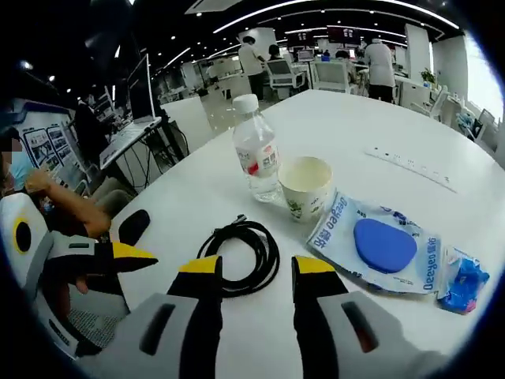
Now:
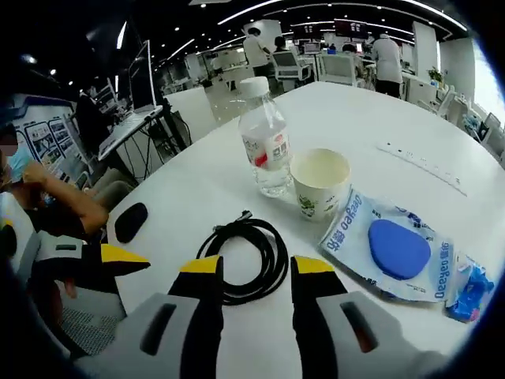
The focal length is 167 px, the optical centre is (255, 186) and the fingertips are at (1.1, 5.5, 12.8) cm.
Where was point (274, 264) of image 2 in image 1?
[266, 260]
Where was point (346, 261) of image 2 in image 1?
[332, 257]
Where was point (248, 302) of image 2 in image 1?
[243, 295]
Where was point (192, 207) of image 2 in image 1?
[192, 212]
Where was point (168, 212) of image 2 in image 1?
[169, 218]
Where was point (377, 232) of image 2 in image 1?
[362, 230]
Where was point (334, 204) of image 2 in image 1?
[320, 206]
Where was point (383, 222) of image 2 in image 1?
[368, 221]
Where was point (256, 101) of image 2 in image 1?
[248, 116]
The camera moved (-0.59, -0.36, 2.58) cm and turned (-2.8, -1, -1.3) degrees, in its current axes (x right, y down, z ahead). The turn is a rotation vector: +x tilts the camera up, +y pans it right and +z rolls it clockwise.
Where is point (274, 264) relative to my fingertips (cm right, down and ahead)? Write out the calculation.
Match in image 1: (266, 260)
Lens distortion: small
Corrected for the turn = (266, 260) rotated by (2.8, 1, 1.3) degrees = (267, 251)
Shift in y = 251 - 264 = -13 px
Pixels from centre = 251 - 186 = 65 px
Depth = (focal length * move down - pixels from centre * move ahead) / shift = (167 * (-0.36) - 65 * 2.58) / (-13) = (-60.12 - 167.7) / (-13) = -227.82 / (-13) = 17.5 cm
Right of the camera ~ 2.2 cm
Down from the camera ~ 8.8 cm
From the fingertips = (right, down, depth) - fingertips = (2.2, 8.8, 17.5) - (1.1, 5.5, 12.8) = (1.1, 3.3, 4.7) cm
Between the fingers? no
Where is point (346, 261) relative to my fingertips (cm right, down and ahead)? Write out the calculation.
Match in image 1: (332, 257)
Lens distortion: too large to triangulate
Estimated depth ~ 15.5 cm
Right of the camera ~ 10.3 cm
Down from the camera ~ 8.5 cm
From the fingertips = (right, down, depth) - fingertips = (10.3, 8.5, 15.5) - (1.1, 5.5, 12.8) = (9.2, 3.0, 2.7) cm
Between the fingers? no
